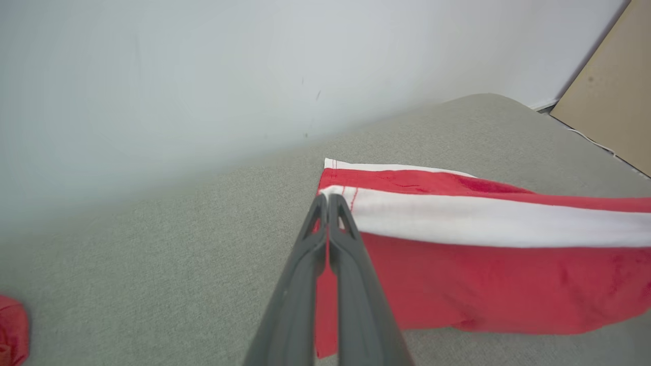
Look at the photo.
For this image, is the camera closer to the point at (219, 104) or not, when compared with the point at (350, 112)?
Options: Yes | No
Yes
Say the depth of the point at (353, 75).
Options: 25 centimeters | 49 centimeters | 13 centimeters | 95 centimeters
49 centimeters
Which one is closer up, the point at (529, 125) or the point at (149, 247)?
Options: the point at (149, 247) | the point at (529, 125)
the point at (149, 247)
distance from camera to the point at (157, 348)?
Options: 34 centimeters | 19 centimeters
19 centimeters
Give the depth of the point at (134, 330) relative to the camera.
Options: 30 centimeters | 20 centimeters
20 centimeters
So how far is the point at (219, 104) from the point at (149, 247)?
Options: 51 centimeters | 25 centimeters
25 centimeters
